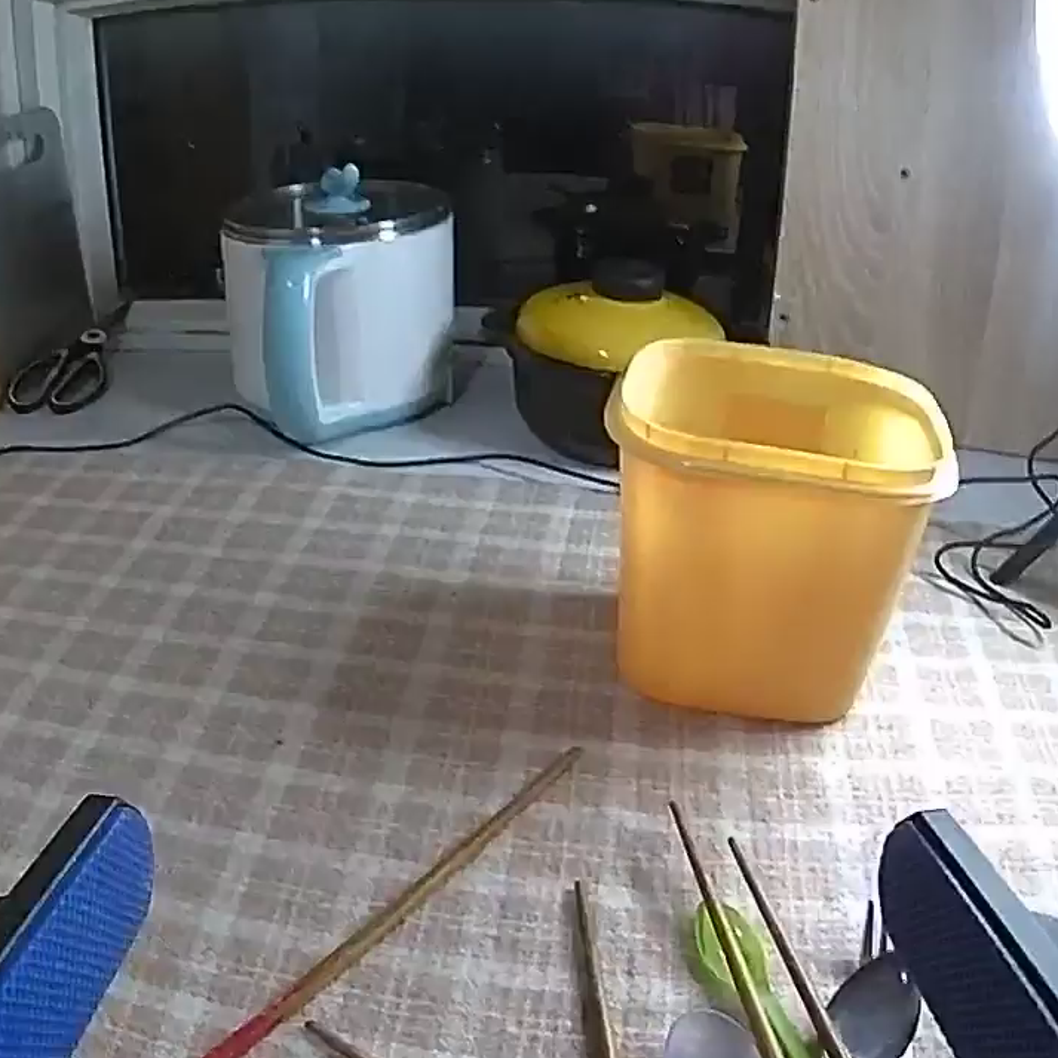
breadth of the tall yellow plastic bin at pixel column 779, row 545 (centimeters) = 12.2
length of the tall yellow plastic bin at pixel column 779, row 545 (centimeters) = 17.4
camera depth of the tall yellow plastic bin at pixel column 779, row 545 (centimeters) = 34.4
